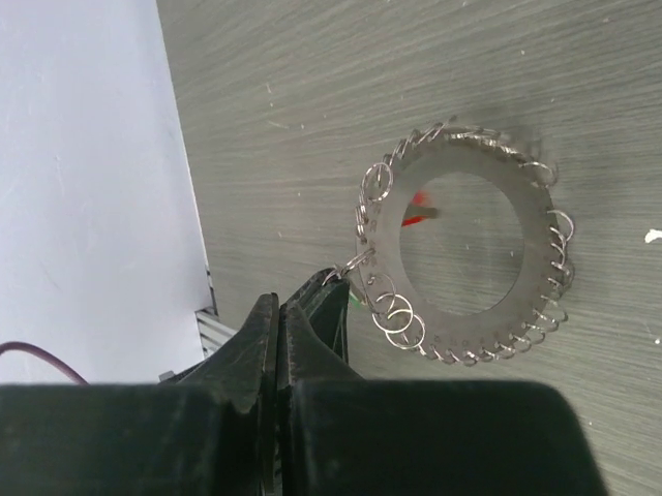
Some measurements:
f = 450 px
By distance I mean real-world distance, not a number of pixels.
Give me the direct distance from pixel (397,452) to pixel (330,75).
~41.7 cm
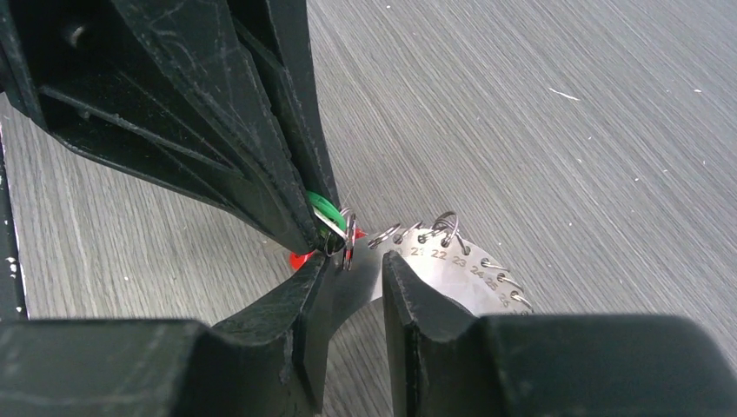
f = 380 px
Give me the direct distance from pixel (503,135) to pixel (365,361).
~18.1 cm
